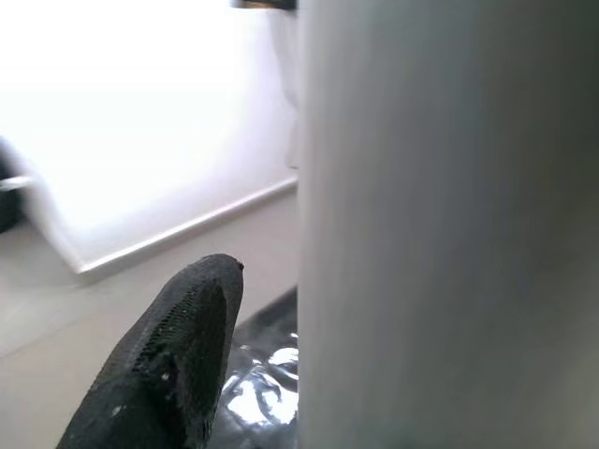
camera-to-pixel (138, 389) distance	2.4 inches.
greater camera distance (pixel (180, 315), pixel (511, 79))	Pixel (511, 79).
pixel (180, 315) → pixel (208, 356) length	0.4 inches.
